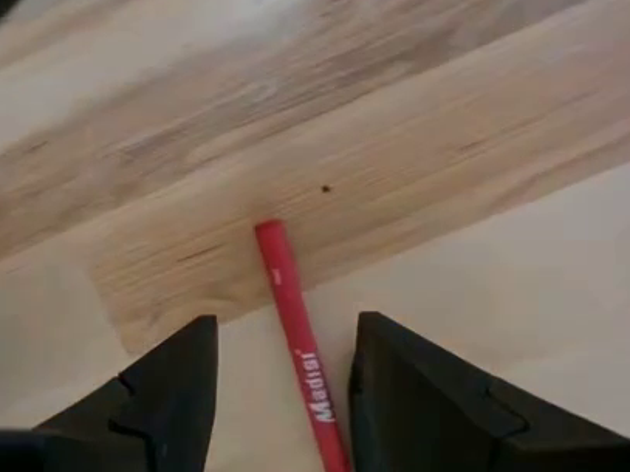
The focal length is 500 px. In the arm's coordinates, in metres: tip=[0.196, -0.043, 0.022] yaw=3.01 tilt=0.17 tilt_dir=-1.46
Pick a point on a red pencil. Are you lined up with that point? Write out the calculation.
Red pencil: pixel (302, 359)
Going straight down, the gripper lands at: (286, 297)
Error right in the image ≈ 0.005 m
Error up in the image ≈ -0.020 m
Image right, in the arm's axes = (cos(yaw), sin(yaw)) = (cos(3.01), sin(3.01)) = (-0.991, 0.131)
Image up, in the arm's axes = (-sin(yaw), cos(yaw)) = (-0.131, -0.991)
Move = error right * image right + error up * image up = 0.005 * (-0.991, 0.131) + (-0.020) * (-0.131, -0.991) = (-0.002, 0.020) m
New position = tip + move = (0.196, -0.043) + (-0.002, 0.020) = (0.194, -0.023) m
Length of the move = sqrt((-0.002)^2 + 0.020^2) = 0.02010 m
Lined up (within 0.02 m)? 0.02010 >= 0.02, so no
